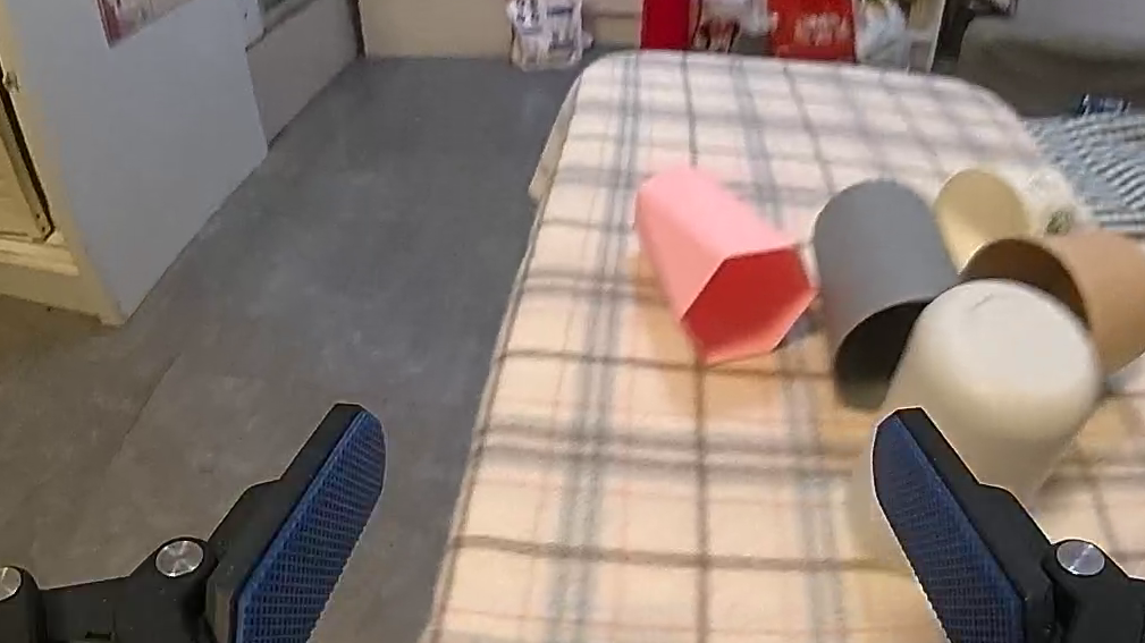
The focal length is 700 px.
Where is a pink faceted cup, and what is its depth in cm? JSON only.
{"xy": [720, 271], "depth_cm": 29.2}
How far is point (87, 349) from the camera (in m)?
0.94
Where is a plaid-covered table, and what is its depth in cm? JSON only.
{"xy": [710, 584], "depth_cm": 23.0}
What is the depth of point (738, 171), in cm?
46.7
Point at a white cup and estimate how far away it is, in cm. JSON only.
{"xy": [999, 375], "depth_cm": 18.5}
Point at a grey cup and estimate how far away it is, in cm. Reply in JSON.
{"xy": [873, 284], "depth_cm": 28.0}
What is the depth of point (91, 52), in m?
0.86
